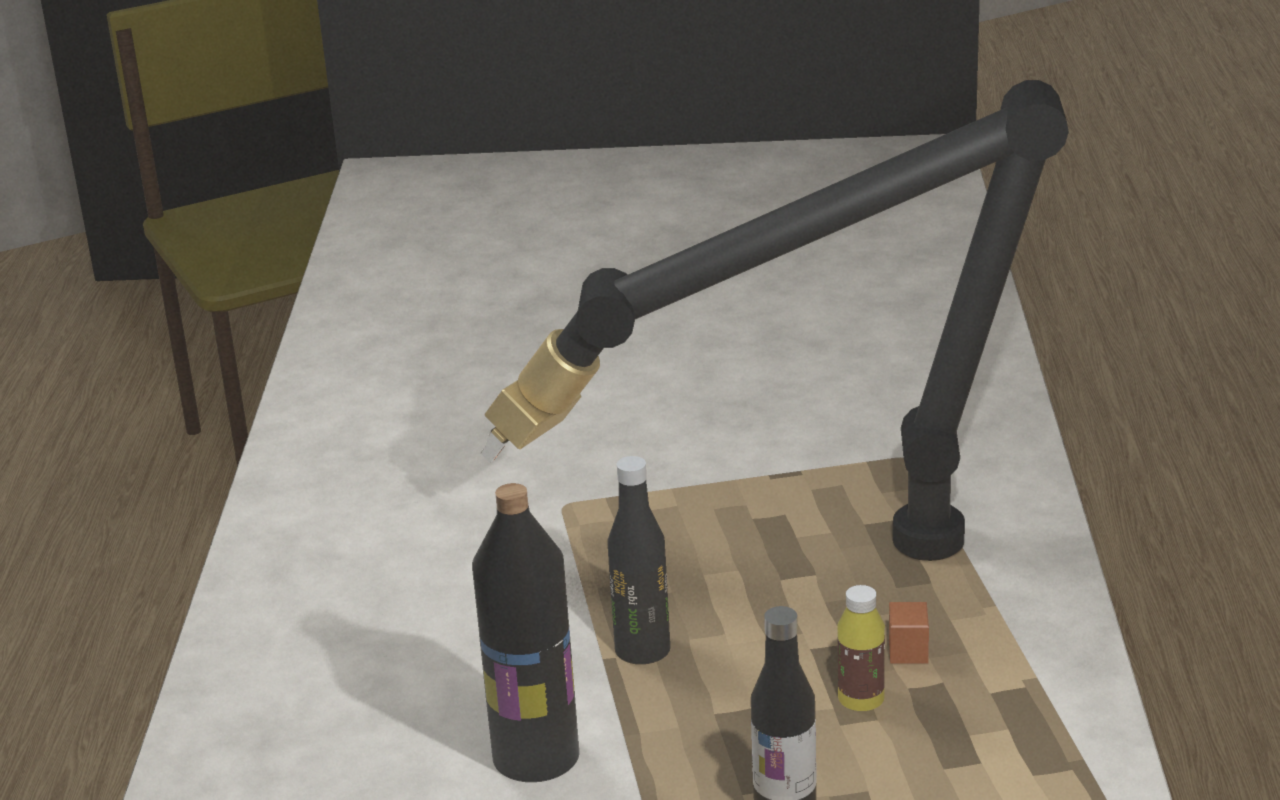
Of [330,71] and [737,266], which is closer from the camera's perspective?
[737,266]

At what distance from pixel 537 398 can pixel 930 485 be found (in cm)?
44.9

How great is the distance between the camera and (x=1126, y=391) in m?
4.158

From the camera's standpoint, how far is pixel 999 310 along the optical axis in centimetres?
296.6

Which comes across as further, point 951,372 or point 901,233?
point 901,233

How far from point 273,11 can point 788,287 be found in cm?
134.1

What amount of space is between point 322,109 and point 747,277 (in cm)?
178.5

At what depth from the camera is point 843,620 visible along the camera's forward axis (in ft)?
7.132

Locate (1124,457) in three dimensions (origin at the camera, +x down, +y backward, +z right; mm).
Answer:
(105, -3947, 884)

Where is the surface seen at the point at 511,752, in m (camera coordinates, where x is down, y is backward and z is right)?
(0.346, -2.124, -0.126)

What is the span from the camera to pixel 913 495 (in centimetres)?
242.4

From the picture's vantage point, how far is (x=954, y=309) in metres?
2.312

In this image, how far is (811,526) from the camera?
2513 millimetres

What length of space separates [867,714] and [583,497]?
21.12 inches

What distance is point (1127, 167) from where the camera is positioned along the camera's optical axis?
199.99 inches

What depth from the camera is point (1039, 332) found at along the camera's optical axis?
172.66 inches

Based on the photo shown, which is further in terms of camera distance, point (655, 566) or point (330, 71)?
point (330, 71)
